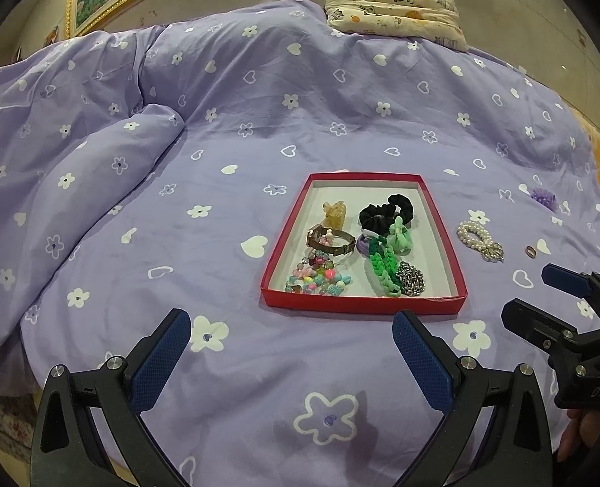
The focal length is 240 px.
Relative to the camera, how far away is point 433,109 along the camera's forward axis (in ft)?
1.681

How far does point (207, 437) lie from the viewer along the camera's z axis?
12.7 cm

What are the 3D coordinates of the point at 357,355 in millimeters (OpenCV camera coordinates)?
(43, 82, 162)

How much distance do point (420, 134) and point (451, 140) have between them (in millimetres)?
90

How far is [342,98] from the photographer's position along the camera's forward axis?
0.523 meters

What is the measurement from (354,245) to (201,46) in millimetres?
695

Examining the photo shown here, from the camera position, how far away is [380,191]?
41.4 centimetres

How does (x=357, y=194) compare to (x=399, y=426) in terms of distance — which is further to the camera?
(x=357, y=194)

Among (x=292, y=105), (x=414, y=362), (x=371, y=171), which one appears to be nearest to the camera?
(x=414, y=362)

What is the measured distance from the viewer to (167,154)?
0.582 m

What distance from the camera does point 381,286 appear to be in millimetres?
243

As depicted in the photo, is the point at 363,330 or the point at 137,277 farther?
the point at 137,277

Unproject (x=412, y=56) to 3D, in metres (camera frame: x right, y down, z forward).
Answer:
(0.322, -0.523, 0.472)

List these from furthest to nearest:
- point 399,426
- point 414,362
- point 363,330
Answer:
1. point 363,330
2. point 399,426
3. point 414,362

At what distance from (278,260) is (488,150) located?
2.135 feet

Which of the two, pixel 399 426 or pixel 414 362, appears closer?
pixel 414 362

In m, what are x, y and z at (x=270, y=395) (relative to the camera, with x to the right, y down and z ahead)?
(-0.021, 0.110, 0.150)

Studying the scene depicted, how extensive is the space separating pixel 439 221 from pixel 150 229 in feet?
1.494

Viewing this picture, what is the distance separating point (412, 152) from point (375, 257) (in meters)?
0.369

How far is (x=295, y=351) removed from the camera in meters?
0.178

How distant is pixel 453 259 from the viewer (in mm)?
237

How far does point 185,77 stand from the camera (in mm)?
539

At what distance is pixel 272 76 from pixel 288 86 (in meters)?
0.051
